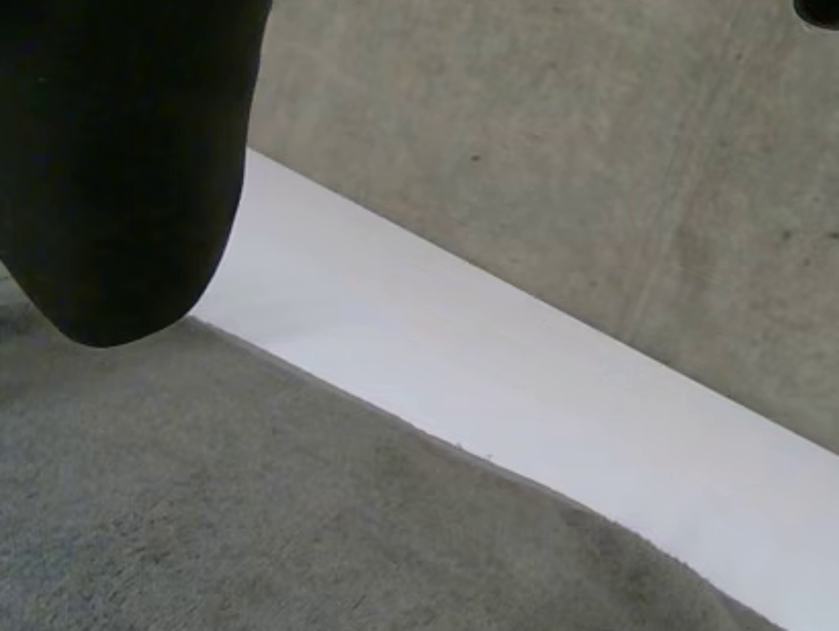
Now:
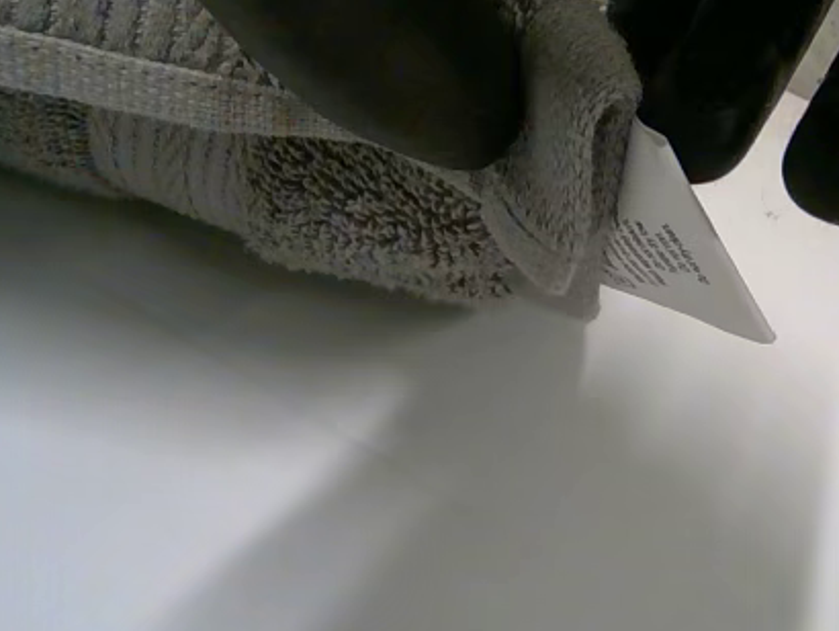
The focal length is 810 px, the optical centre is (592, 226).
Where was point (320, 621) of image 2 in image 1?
out of view
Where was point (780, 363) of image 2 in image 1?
out of view
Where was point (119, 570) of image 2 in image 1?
out of view
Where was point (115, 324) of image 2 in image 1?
out of view
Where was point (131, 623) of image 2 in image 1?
out of view
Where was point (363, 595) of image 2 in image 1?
out of view
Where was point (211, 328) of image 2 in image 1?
out of view
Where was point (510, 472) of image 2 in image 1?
out of view
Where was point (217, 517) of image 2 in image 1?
out of view
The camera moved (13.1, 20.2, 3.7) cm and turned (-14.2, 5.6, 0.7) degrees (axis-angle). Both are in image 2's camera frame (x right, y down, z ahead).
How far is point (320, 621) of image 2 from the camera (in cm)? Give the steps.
Same point in image 1: out of view, so can't triangulate
Estimated depth ≈ 12.5 cm
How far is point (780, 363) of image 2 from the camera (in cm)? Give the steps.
Same point in image 1: out of view, so can't triangulate
Estimated depth ≈ 24.6 cm
